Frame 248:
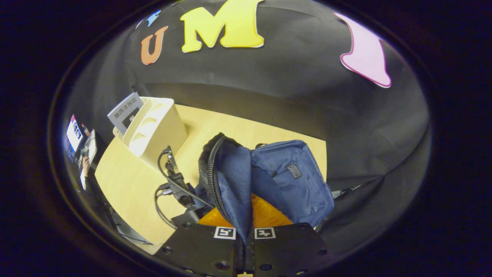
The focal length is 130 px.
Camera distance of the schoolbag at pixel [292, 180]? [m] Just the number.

0.312

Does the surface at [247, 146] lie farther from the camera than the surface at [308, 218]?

yes

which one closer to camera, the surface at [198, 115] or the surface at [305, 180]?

surface at [305, 180]

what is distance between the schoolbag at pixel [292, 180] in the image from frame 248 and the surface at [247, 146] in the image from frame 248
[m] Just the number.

0.224

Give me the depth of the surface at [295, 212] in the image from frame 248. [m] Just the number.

0.260

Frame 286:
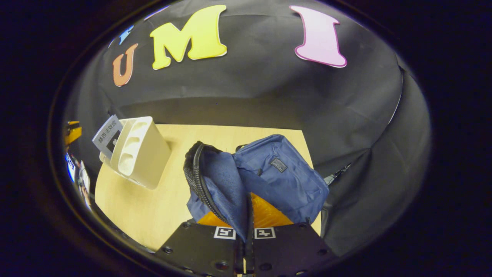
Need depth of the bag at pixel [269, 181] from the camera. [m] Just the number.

0.312

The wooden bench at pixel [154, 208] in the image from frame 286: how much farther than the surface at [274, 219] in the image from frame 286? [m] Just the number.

0.232

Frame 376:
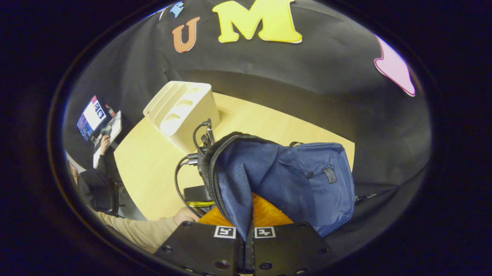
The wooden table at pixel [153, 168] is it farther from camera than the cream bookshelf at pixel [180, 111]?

yes

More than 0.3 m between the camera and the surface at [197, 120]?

yes

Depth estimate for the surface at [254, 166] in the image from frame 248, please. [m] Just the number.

0.336

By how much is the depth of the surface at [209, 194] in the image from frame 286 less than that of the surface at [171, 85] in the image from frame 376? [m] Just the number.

0.412

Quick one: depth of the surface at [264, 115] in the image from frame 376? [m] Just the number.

0.527

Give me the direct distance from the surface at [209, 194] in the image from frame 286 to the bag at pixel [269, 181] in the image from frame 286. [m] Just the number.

0.241

